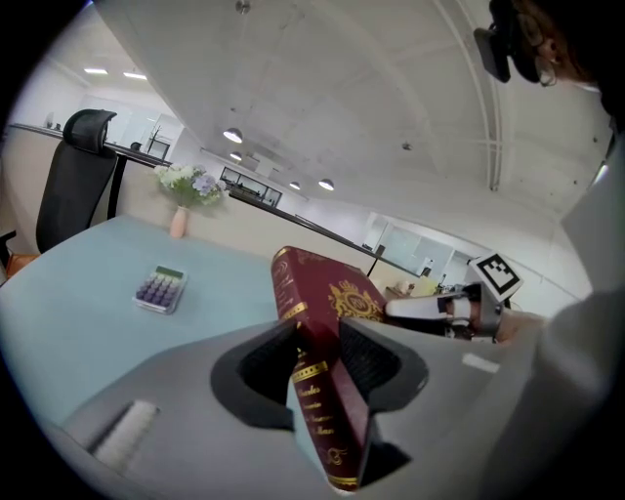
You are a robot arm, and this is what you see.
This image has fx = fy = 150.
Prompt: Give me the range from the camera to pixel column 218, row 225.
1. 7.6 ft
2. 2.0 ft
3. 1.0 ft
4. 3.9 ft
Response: 2. 2.0 ft

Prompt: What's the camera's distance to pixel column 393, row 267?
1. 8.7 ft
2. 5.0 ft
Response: 2. 5.0 ft

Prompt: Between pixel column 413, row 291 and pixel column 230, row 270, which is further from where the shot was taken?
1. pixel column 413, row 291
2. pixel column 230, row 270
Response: 1. pixel column 413, row 291

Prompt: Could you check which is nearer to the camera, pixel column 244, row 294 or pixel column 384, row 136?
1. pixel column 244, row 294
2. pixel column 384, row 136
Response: 1. pixel column 244, row 294

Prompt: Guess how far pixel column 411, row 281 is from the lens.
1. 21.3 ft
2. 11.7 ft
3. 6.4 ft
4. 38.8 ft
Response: 3. 6.4 ft

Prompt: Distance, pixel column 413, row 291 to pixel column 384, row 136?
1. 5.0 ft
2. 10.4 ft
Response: 2. 10.4 ft

